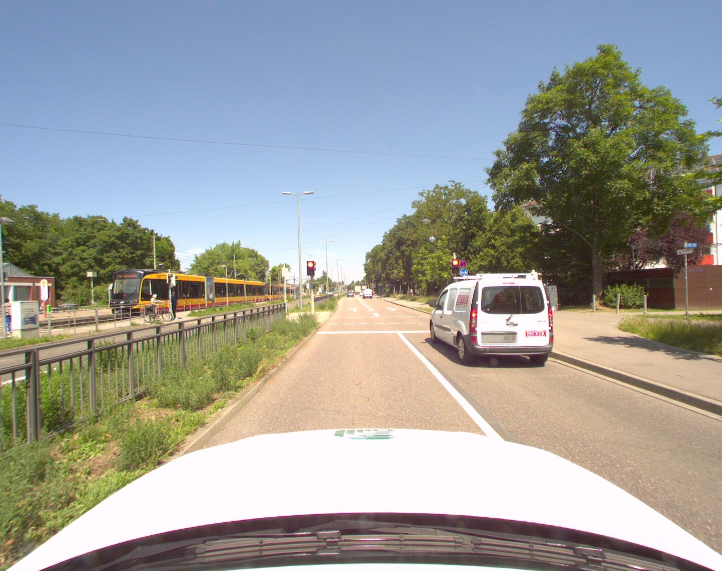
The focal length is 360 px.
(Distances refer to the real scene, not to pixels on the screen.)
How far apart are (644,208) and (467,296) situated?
17.2m

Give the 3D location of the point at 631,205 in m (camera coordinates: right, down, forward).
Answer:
(13.37, -3.87, 18.19)

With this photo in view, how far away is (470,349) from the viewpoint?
7.20 metres

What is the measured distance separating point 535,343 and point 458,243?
1735 inches

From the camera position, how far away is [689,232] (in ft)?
98.7

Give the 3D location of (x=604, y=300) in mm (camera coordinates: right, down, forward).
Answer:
(13415, 850, 20208)

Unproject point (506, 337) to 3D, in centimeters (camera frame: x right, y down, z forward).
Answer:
(281, 100, 705)

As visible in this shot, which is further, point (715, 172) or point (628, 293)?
point (628, 293)

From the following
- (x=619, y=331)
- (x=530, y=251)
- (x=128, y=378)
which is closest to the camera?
(x=128, y=378)

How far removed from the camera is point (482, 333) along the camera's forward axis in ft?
23.3

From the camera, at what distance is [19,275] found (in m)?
31.1

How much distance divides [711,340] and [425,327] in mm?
8741

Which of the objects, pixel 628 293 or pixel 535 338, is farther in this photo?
pixel 628 293

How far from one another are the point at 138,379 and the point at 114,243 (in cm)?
6737

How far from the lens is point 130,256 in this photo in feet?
206

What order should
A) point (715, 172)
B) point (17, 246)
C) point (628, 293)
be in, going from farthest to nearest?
1. point (17, 246)
2. point (628, 293)
3. point (715, 172)

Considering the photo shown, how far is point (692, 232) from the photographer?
30.0m

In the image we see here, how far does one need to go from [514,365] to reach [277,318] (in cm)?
853

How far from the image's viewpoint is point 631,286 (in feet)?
63.8

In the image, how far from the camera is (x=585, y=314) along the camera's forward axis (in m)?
17.1

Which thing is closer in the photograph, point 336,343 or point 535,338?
point 535,338

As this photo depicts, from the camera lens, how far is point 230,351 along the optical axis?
6952 millimetres

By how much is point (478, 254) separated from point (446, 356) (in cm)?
3968
